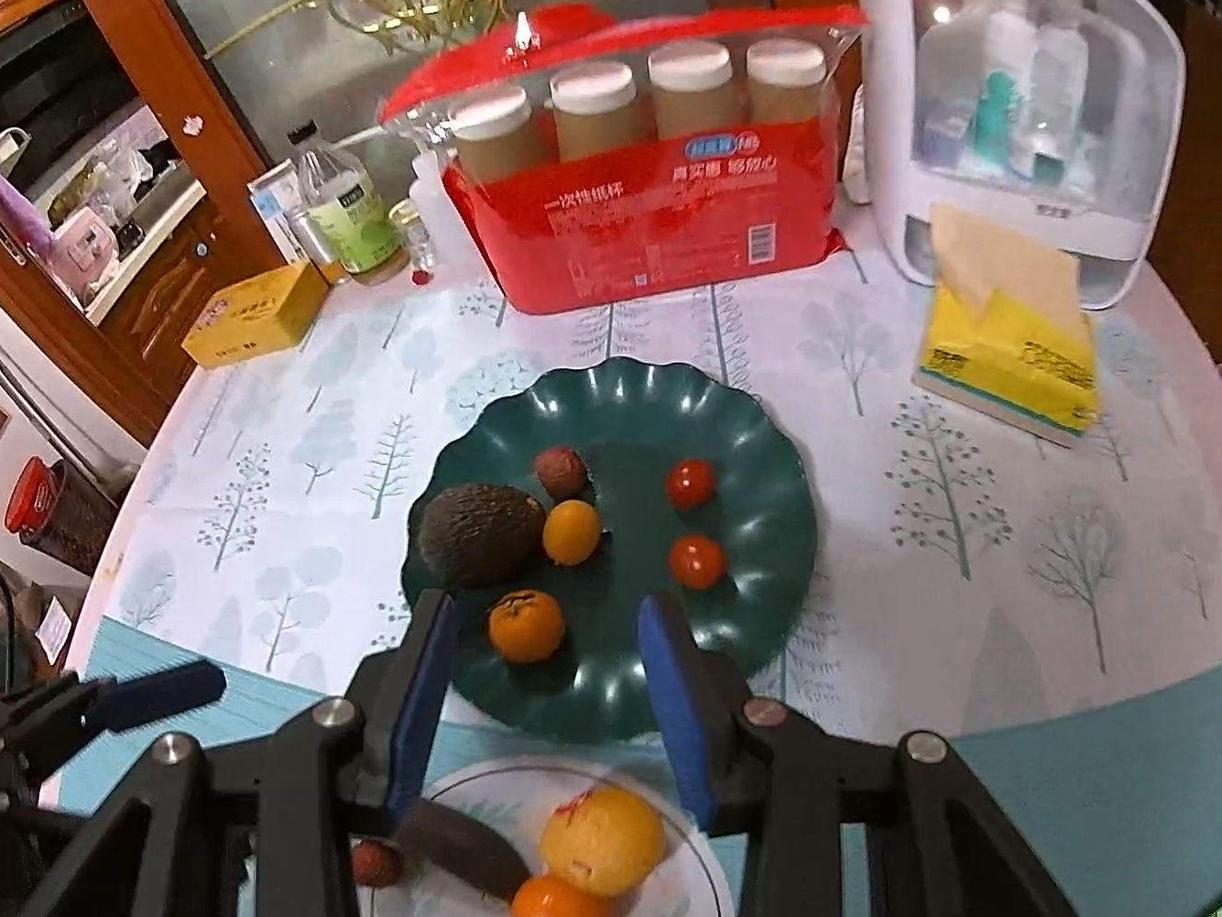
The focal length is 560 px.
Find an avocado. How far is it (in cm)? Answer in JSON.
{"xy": [480, 533], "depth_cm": 29.6}
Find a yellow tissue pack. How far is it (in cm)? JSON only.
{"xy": [1009, 339], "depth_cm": 25.1}
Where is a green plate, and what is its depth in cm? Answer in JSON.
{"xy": [633, 418], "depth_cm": 36.2}
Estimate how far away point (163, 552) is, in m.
0.448
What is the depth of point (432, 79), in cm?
30.1
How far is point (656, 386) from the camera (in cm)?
35.9
